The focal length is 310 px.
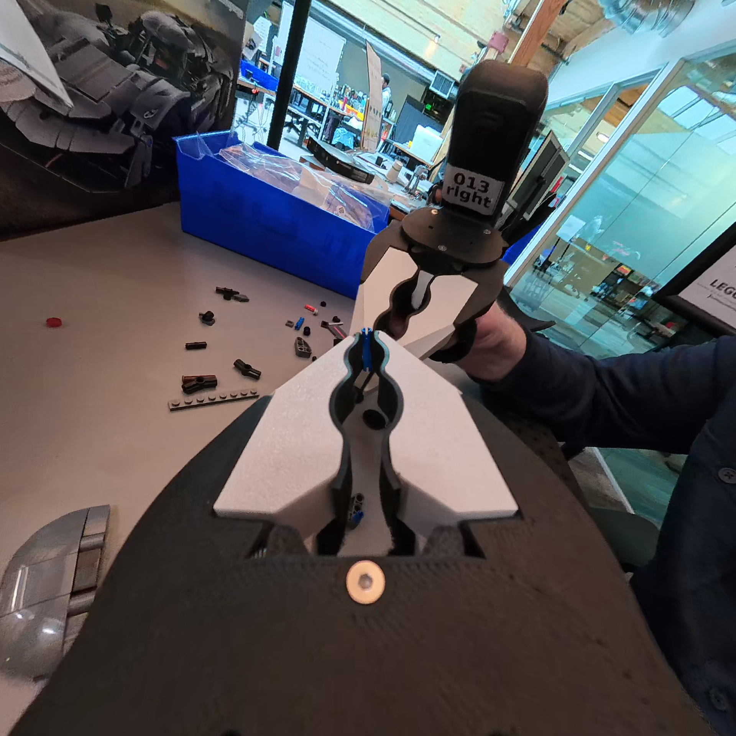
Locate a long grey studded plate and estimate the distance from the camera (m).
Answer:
[213,399], 0.237 m

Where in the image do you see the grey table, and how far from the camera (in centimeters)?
[99, 438], 18.8 centimeters

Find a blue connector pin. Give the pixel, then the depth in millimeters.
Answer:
(366, 345), 134 millimeters

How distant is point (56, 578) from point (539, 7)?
14.606 feet

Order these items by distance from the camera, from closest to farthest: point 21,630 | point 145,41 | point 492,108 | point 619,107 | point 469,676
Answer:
1. point 469,676
2. point 21,630
3. point 492,108
4. point 145,41
5. point 619,107

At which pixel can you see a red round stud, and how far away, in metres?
[53, 322], 0.227 metres

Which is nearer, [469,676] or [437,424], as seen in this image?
[469,676]

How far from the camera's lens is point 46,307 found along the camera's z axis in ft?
0.779

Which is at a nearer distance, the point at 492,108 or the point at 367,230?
the point at 492,108

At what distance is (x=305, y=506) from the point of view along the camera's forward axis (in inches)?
2.59

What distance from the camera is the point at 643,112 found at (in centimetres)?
303.3

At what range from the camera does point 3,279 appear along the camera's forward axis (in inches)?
9.43

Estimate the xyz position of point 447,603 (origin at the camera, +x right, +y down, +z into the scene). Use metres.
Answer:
(0.012, 0.036, 0.047)

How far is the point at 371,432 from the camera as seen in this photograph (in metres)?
0.288

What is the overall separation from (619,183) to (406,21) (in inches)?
163.45

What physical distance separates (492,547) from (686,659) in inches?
14.90

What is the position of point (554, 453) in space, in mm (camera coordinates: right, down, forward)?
(212, 97, 351)

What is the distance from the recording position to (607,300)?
13.409 feet

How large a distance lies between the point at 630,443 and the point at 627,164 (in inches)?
187.68

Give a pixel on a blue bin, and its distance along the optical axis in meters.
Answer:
(271, 227), 0.395 meters

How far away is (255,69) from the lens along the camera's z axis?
3.060 meters

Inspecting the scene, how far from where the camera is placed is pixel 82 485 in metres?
0.168
